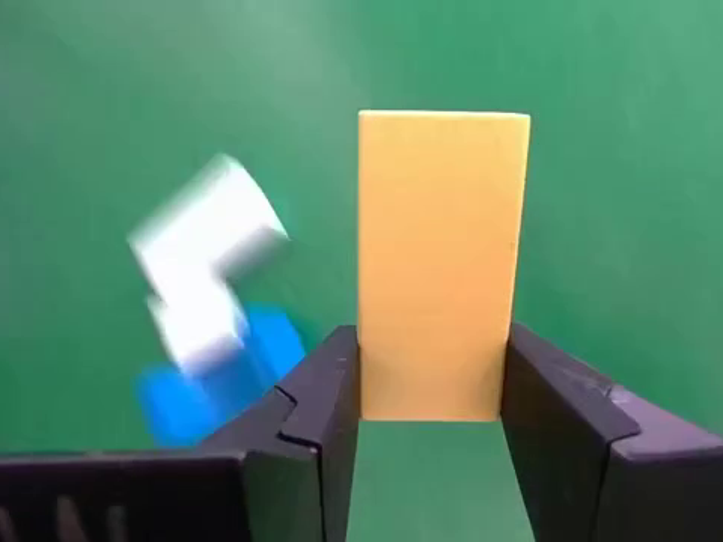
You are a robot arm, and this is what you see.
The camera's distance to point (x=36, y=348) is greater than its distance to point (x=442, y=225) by 17.4 centimetres.
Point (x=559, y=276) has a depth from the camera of 18.0 centimetres.
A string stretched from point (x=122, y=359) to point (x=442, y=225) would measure 20.9 centimetres.
